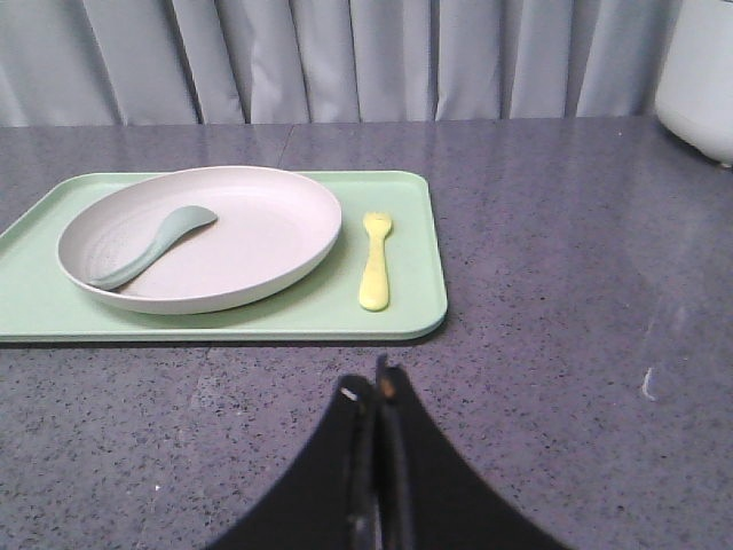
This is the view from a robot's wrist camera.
Q1. dist the pale-yellow fork at pixel (377, 258) to the grey-green spoon at pixel (179, 225)? Tell me briefly.
A1. Close to 17.6 centimetres.

Q2. How far away from the viewer does the grey-green spoon at pixel (179, 225) sit? Answer in a sentence.
A2. The camera is 49.1 centimetres from the grey-green spoon at pixel (179, 225).

Q3. Between the spot at pixel (730, 446) and the pale-yellow fork at pixel (377, 258), which is further from where the shot was taken? Tell me briefly.
A3. Farther: the pale-yellow fork at pixel (377, 258)

